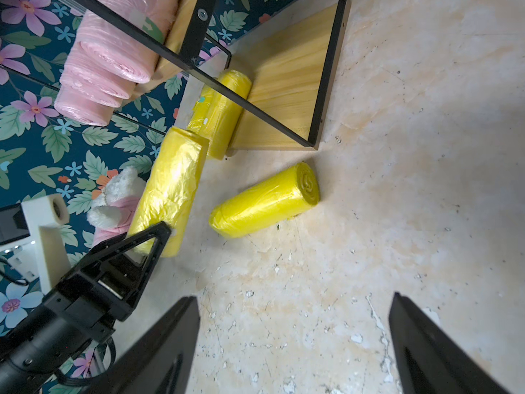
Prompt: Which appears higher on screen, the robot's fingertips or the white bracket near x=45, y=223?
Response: The white bracket near x=45, y=223.

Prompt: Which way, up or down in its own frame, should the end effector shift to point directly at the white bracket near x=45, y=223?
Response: Down.

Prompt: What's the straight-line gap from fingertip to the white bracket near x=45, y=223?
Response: 25.1cm.

